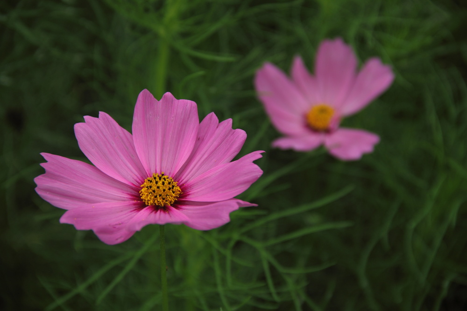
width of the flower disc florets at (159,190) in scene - 1.4 cm.
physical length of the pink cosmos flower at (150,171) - 7.3 cm.
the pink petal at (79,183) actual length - 3.2 cm.
